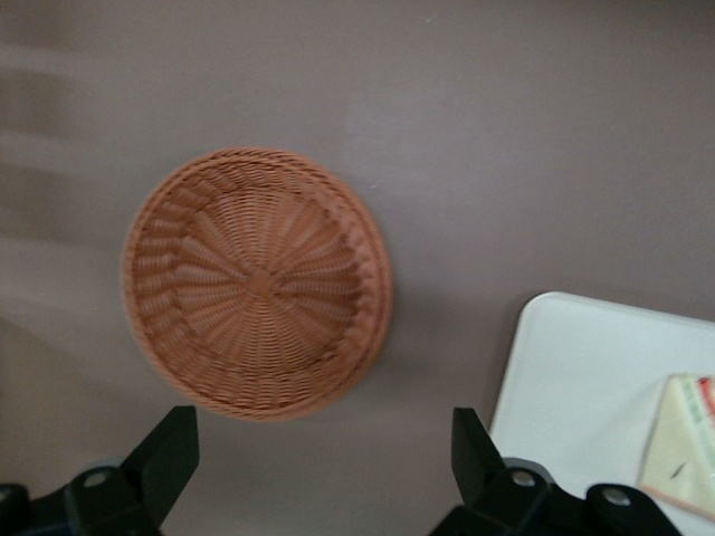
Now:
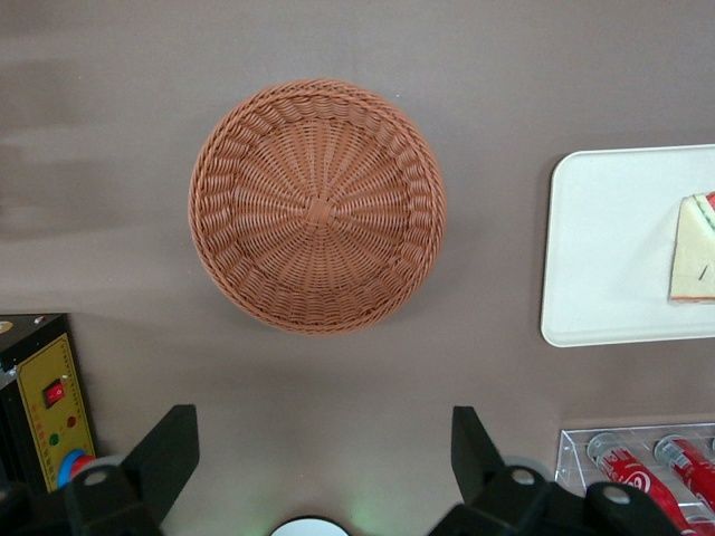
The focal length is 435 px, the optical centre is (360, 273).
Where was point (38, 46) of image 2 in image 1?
[43, 60]
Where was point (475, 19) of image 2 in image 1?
[469, 131]
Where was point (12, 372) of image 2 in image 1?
out of view
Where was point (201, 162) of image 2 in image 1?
[149, 203]
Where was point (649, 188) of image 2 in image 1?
[632, 352]
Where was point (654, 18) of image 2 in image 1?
[661, 175]
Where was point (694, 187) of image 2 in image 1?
[685, 365]
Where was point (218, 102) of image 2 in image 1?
[193, 149]
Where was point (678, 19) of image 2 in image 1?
[687, 183]
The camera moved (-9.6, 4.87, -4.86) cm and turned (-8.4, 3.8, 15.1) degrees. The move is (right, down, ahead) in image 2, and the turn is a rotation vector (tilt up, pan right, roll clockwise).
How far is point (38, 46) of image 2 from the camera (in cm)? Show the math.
Same point in image 1: (43, 60)
Lens distortion: small
With the camera's turn undone = (43, 60) rotated by (8.4, -3.8, -15.1) degrees = (-91, 70)
Parallax in x = -91 − 38 = -129 px
Pixels from centre = -91 − 360 = -451 px
Depth = (focal length × move right − pixels from centre × move ahead) ÷ parallax = (435 × (-9.6) − (-451) × (-4.86)) ÷ (-129) = (-4176 − 2191.86) ÷ (-129) = -6367.86 ÷ (-129) = 49.4 cm
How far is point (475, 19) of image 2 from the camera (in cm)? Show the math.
Same point in image 1: (469, 131)
Lens distortion: small
With the camera's turn undone = (469, 131) rotated by (8.4, -3.8, -15.1) degrees = (394, 38)
Parallax in x = 394 − 475 = -81 px
Pixels from centre = 394 − 360 = 34 px
Depth = (focal length × move right − pixels from centre × move ahead) ÷ parallax = (435 × (-9.6) − 34 × (-4.86)) ÷ (-81) = (-4176 − (-165.24)) ÷ (-81) = -4010.76 ÷ (-81) = 49.5 cm
